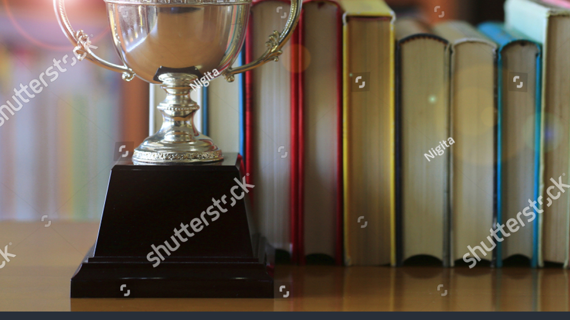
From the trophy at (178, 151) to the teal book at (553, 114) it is 0.296 meters.
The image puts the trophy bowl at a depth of 0.828 meters.
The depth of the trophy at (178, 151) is 0.851 meters.
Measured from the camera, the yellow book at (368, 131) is 0.900 meters away.
